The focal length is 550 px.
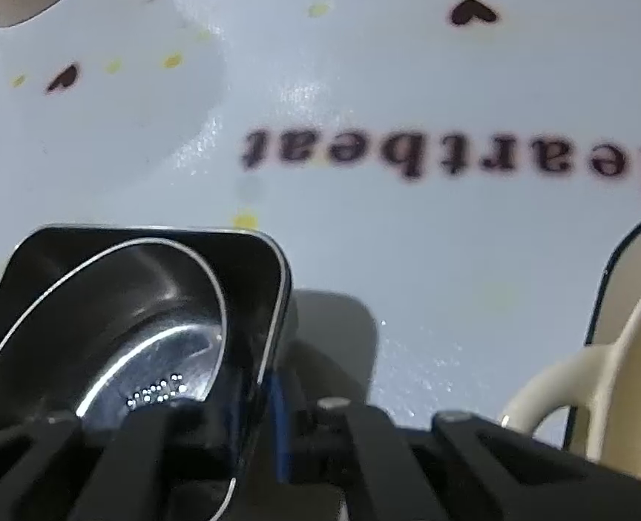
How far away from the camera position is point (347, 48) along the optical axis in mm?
291

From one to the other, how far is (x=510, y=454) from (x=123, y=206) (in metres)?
0.25

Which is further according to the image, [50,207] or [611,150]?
[50,207]

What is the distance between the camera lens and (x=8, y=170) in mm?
329

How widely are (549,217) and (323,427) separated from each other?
160 mm

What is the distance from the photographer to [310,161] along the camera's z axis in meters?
0.26

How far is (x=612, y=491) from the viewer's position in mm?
60

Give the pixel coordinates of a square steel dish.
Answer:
(262,283)

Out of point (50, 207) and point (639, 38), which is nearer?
point (639, 38)

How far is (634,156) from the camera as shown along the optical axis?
21.5 centimetres

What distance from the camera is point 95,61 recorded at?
36.0 cm

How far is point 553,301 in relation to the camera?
198 mm

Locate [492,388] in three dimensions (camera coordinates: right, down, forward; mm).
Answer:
(63, 46, 190)

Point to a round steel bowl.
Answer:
(139, 327)

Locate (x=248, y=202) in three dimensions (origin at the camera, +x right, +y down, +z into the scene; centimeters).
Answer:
(-3.4, -2.7, 25.8)

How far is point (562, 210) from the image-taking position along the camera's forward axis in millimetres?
214

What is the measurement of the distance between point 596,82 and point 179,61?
0.811 feet

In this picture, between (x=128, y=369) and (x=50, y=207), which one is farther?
(x=50, y=207)

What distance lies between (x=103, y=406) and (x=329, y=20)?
24.7cm
